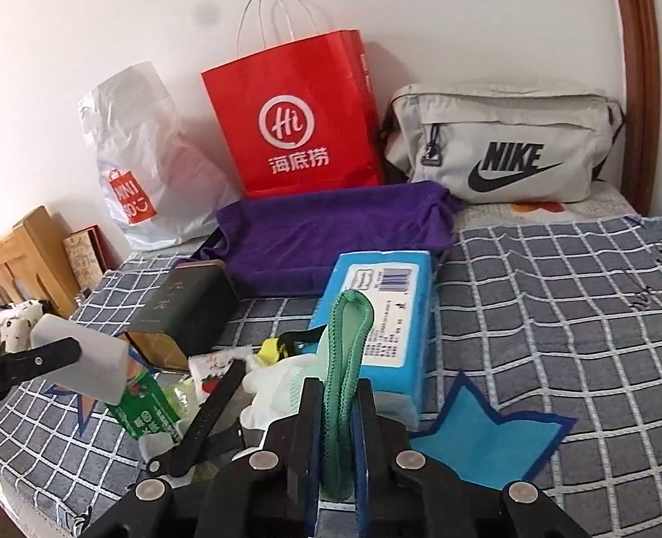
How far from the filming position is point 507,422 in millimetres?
225

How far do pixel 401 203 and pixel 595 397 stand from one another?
14.65 inches

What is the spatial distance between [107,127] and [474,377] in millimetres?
597

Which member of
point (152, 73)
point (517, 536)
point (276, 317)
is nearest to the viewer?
point (517, 536)

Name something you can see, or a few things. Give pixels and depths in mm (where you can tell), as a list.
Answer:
- foam block (93, 365): 222 mm
- white glove (343, 355): 120 mm
- black strap (205, 419)

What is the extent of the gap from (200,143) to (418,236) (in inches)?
19.04

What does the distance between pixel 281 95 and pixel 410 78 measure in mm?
221

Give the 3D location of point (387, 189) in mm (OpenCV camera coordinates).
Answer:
(83, -118, 527)

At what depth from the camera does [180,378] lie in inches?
13.80

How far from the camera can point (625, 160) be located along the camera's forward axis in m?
0.507

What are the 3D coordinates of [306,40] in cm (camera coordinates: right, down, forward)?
(-3.5, -31.9, 43.6)

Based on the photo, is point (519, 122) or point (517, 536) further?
point (519, 122)

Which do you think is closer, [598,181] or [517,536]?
[517,536]

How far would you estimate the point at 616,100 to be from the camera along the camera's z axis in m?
0.460

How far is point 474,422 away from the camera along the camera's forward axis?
0.781 feet

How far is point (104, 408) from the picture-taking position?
0.328 meters

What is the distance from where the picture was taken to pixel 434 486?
6.6 cm

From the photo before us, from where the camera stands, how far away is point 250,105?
0.504 metres
